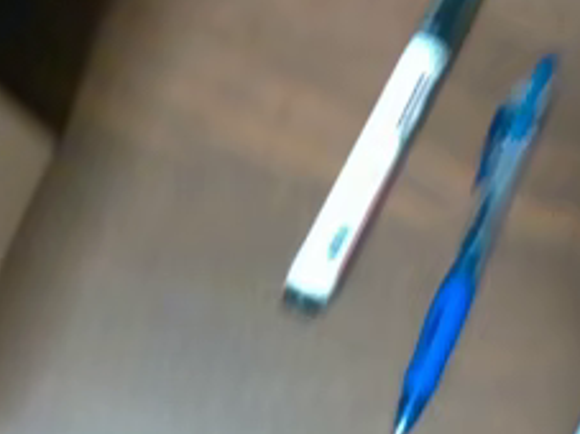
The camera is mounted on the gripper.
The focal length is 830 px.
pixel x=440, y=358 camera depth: 10.5 in
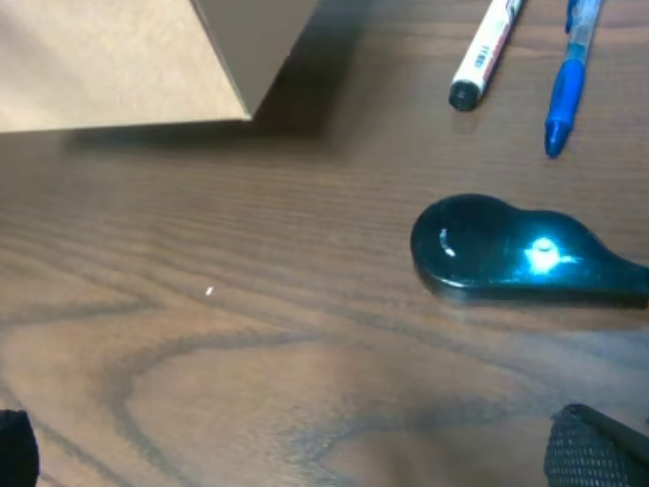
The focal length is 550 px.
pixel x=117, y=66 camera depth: 8.7 in
